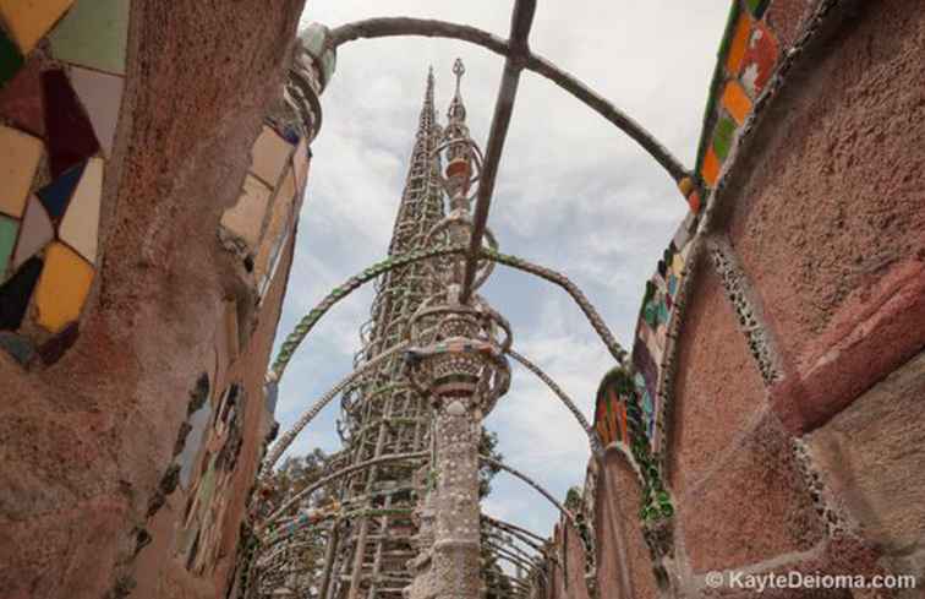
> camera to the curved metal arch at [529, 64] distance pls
The curved metal arch at [529, 64] lies at roughly 3014 mm from the camera.
